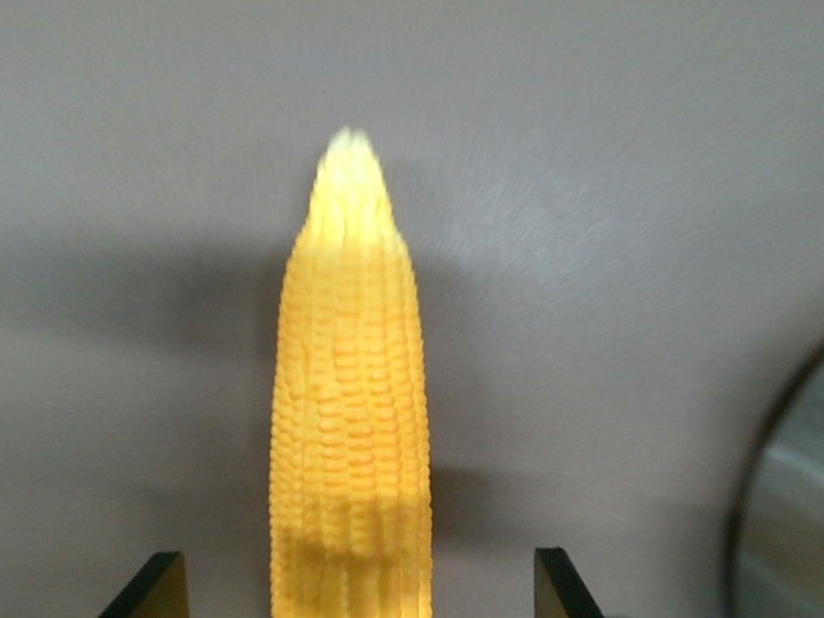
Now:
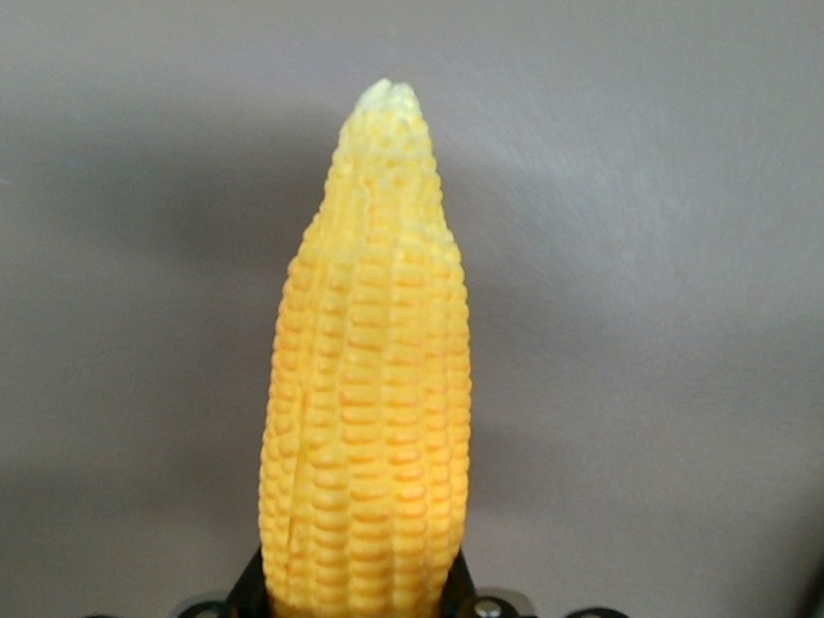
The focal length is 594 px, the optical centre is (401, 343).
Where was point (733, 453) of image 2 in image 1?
[636, 364]
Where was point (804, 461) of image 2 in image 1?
[710, 363]
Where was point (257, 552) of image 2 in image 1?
on the gripper
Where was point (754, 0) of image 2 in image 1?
out of view
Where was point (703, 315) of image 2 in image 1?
[579, 223]
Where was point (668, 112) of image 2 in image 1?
[505, 25]
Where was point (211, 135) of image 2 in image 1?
[60, 97]
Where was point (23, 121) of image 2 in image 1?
out of view
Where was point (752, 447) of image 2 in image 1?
[655, 355]
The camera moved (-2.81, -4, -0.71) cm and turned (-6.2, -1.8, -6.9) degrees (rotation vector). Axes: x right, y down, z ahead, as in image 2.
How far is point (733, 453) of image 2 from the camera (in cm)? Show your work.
In image 1: (636, 364)
Lens distortion: small
With the camera's turn undone = (636, 364) rotated by (6.2, 1.8, 6.9) degrees = (657, 329)
Disparity in y = 329 − 453 = -124 px
Pixels from centre = 329 − 343 = -14 px
Depth = (focal length × move down − pixels from centre × move ahead) ÷ disparity = (594 × (-4) − (-14) × (-0.71)) ÷ (-124) = (-2376 − 9.94) ÷ (-124) = -2385.94 ÷ (-124) = 19.2 cm
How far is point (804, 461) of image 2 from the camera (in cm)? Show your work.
In image 1: (710, 363)
Lens distortion: small
With the camera's turn undone = (710, 363) rotated by (6.2, 1.8, 6.9) degrees = (733, 337)
Disparity in y = 337 − 461 = -124 px
Pixels from centre = 337 − 343 = -6 px
Depth = (focal length × move down − pixels from centre × move ahead) ÷ disparity = (594 × (-4) − (-6) × (-0.71)) ÷ (-124) = (-2376 − 4.26) ÷ (-124) = -2380.26 ÷ (-124) = 19.2 cm
